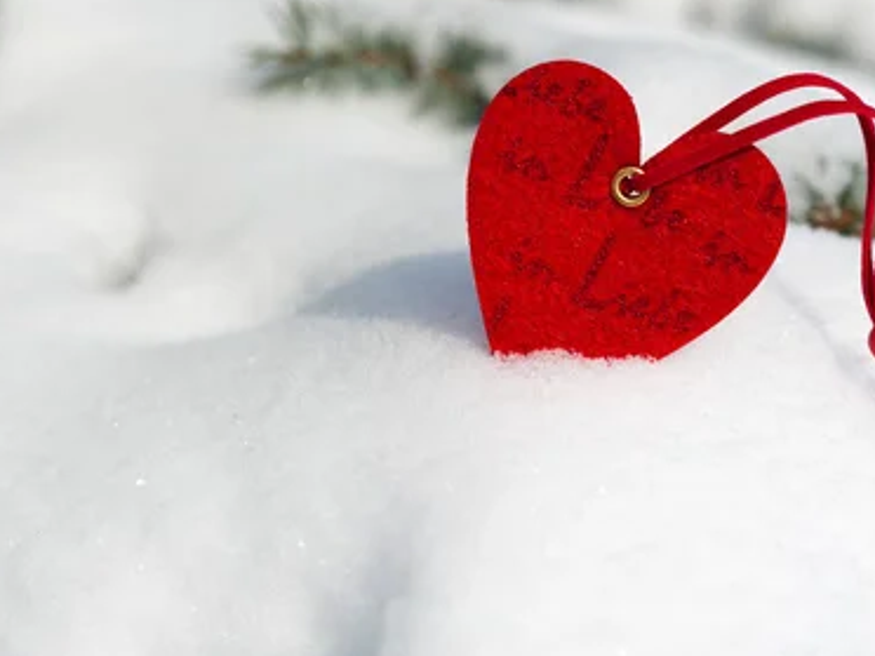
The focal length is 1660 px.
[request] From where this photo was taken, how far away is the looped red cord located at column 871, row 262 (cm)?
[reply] 32.8 cm or so.
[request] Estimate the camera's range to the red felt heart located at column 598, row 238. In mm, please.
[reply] About 327 mm.
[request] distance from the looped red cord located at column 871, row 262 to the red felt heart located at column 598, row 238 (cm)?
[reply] My estimate is 5.4 cm.
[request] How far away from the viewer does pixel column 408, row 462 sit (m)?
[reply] Depth: 0.306 m.
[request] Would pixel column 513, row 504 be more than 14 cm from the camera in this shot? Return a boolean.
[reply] True
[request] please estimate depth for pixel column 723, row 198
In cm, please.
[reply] That's 32.4 cm.
